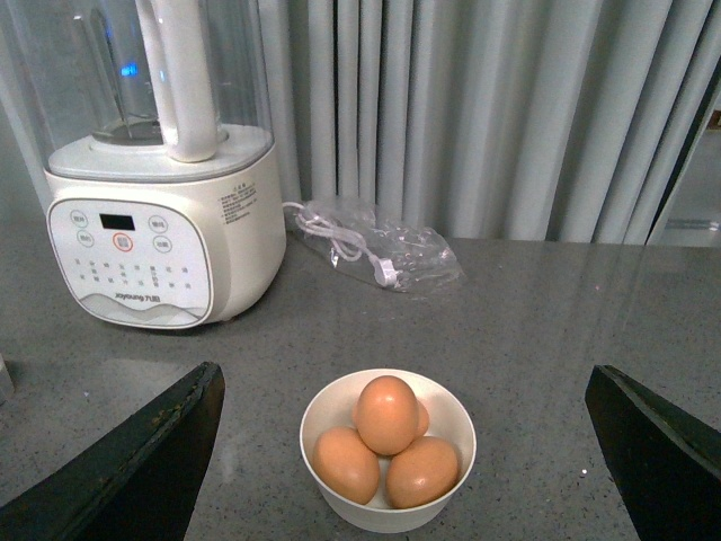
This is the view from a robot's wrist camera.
lateral and vertical fingertip move to the white bowl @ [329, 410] (m) = 0.032 left, 0.186 down
TCP approach offset of the white bowl (m) = 0.165
